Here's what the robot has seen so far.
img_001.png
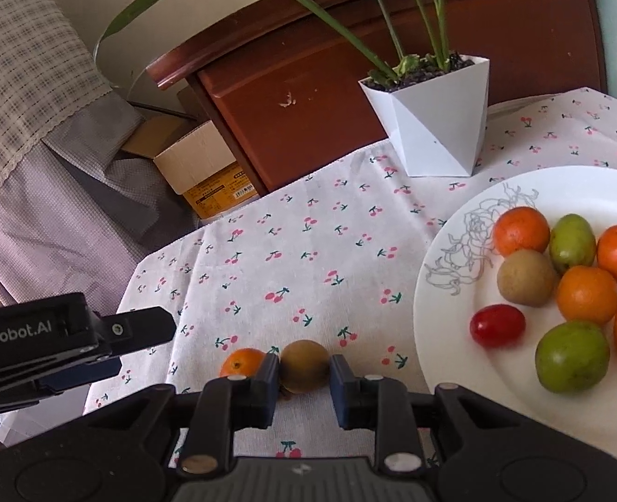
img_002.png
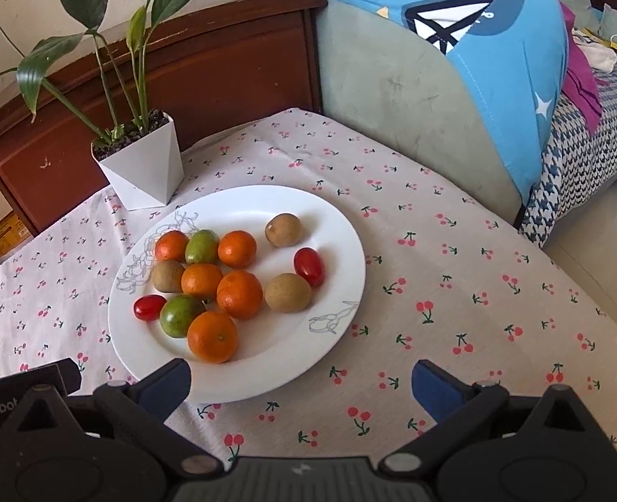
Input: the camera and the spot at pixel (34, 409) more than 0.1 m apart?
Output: No.
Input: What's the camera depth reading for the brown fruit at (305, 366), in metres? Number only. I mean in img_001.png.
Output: 0.134
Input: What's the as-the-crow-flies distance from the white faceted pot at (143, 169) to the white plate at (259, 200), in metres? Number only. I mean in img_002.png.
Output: 0.126
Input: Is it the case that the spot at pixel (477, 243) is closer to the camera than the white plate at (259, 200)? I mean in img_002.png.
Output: Yes.
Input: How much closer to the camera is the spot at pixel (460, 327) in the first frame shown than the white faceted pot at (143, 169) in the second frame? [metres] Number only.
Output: 0.166
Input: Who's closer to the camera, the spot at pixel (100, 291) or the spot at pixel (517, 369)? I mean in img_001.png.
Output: spot at pixel (517, 369)
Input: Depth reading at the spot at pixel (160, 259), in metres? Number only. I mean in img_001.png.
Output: 0.350
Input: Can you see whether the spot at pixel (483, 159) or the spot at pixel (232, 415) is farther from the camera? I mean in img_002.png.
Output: spot at pixel (483, 159)
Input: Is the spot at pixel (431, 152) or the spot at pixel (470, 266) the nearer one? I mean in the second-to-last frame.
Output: spot at pixel (470, 266)
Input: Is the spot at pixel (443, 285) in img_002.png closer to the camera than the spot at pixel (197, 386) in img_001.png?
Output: No.
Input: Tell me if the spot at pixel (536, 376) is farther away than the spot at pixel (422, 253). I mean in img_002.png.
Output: No.
